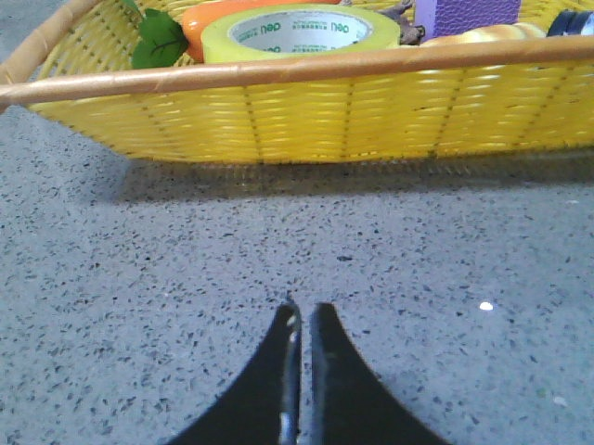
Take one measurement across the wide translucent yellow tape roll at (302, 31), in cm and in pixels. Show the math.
True span ~ 11.1 cm
Edges: (200, 38), (394, 21)
Span in pixels = sqrt((394 - 200)**2 + (38 - 21)**2) = 195 px
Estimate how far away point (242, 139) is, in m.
0.225
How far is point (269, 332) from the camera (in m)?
0.097
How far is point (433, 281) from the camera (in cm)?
18.3
